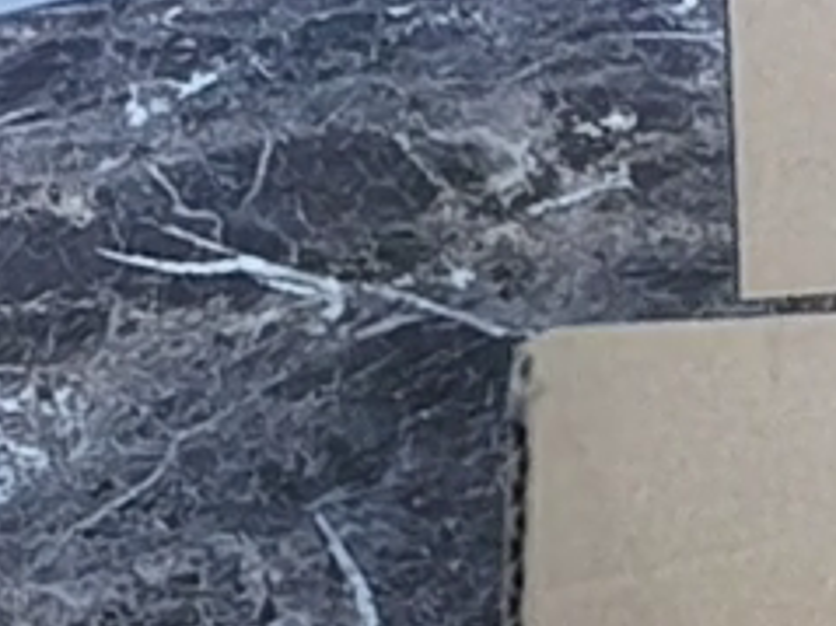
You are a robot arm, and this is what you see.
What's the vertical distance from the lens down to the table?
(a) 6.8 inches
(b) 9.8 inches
(b)

